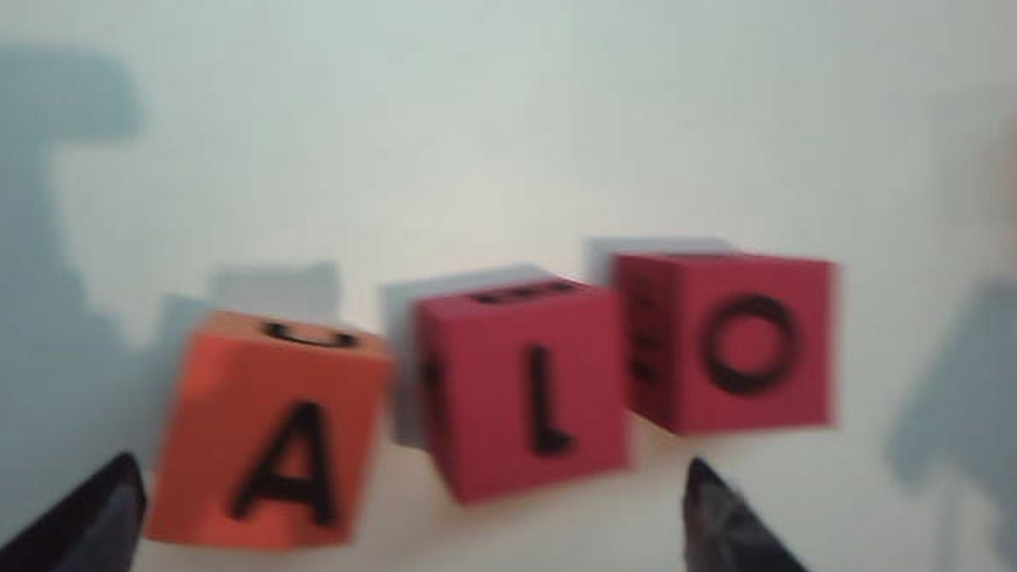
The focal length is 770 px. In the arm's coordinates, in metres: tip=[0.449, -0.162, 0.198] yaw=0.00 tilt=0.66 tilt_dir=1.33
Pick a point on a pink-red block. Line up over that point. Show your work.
Pink-red block: pixel (731, 328)
Going straight down, the gripper lands at: (371, 377)
Gap right in the picture ≈ 0.101 m
Gap up in the picture ≈ 0.013 m
Picture right, in the arm's axes = (cos(yaw), sin(yaw)) = (cos(0.00), sin(0.00)) = (1.000, 0.000)
Picture up, in the arm's axes = (-sin(yaw), cos(yaw)) = (0.000, 1.000)
Move = gap right * picture right + gap up * picture up = 0.101 * (1.000, 0.000) + 0.013 * (0.000, 1.000) = (0.101, 0.013) m
Target = tip + move = (0.449, -0.162) + (0.101, 0.013) = (0.550, -0.149) m
Distance to move = sqrt(0.101^2 + 0.013^2) = 0.102 m
Lined up already (within 0.02 m)? 0.102 >= 0.02, so no
